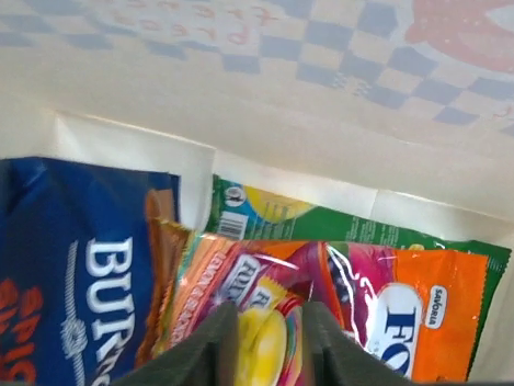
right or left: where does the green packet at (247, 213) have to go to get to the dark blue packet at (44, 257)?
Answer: left
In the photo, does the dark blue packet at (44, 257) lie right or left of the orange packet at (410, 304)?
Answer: left
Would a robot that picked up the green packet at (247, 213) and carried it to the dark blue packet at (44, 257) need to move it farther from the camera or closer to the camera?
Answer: closer
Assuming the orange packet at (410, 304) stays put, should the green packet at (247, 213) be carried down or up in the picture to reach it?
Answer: down
